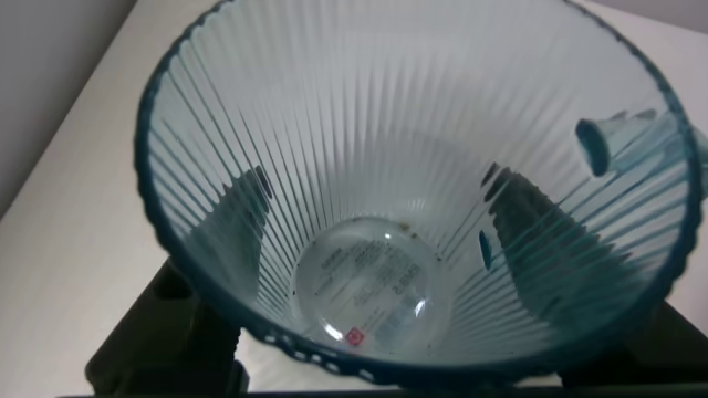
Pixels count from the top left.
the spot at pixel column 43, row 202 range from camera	170 millimeters
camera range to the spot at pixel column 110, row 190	172 millimeters
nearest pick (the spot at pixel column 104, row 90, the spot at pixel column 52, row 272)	the spot at pixel column 52, row 272
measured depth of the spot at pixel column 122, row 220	166 millimeters
